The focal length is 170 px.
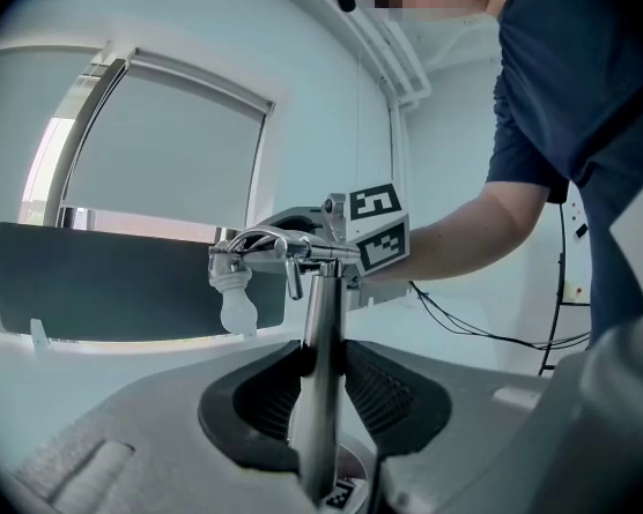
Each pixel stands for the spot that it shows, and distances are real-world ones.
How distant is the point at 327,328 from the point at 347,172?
3.255 ft

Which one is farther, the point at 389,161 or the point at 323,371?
the point at 389,161

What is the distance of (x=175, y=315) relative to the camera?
0.333 m

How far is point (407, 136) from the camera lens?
1.474 m

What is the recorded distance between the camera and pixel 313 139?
75.0 cm

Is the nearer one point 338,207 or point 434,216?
point 338,207

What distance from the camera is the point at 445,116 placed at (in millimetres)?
1216

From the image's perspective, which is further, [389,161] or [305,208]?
[389,161]

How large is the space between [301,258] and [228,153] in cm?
80.4

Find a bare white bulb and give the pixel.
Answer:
[235, 307]

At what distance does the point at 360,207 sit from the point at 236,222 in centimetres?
65.1

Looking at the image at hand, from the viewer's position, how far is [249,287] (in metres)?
0.462

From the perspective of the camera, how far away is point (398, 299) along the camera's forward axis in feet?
3.641

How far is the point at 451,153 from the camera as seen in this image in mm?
1216

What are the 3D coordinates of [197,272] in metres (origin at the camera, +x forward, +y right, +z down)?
(0.373, -0.299, 0.036)

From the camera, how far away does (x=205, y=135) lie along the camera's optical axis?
1.842 ft

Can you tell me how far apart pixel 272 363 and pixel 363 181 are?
1148 millimetres

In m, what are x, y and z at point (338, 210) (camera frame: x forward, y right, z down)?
(0.204, 0.020, -0.056)
